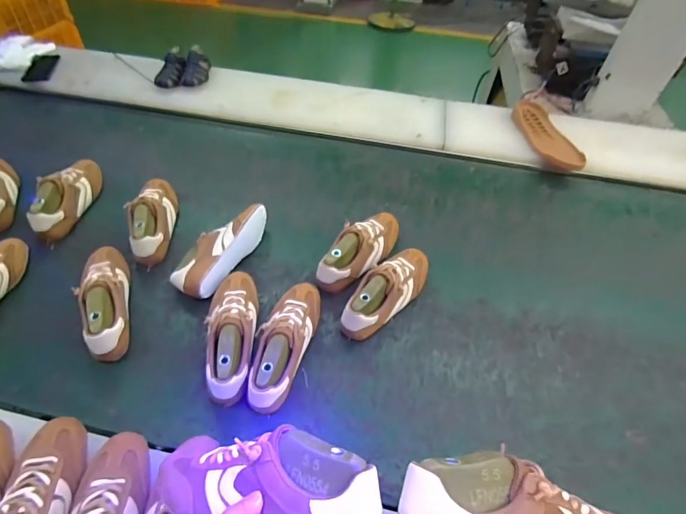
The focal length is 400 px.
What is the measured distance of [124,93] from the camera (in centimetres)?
120.3

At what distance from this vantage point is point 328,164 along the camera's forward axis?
1054 mm

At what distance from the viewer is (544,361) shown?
28.30 inches

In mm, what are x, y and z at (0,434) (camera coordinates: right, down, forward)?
(-430, 223, 487)

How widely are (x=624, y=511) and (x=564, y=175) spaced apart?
0.808m

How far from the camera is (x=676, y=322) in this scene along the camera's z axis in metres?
0.789

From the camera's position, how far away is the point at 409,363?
2.281ft

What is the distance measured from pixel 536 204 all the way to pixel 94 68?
4.372ft

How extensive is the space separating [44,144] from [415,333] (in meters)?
1.071

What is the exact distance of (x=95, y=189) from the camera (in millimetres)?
900

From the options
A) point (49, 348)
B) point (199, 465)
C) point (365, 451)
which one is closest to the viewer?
point (199, 465)

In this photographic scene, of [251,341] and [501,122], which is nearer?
[251,341]

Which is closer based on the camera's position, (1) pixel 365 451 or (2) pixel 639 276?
(1) pixel 365 451

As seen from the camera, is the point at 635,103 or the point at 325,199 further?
the point at 635,103

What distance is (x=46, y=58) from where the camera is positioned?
1.242m

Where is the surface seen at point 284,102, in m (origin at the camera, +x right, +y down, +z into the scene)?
(-0.175, -0.462, 1.195)

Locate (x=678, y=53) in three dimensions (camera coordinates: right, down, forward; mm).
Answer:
(867, -530, 1092)

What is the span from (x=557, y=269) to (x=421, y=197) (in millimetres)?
334

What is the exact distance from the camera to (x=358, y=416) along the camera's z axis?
624mm

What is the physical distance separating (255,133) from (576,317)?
866 mm

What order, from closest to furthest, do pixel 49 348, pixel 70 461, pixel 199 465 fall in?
pixel 199 465, pixel 70 461, pixel 49 348

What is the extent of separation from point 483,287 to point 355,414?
37.6 cm

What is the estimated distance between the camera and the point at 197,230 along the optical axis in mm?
864
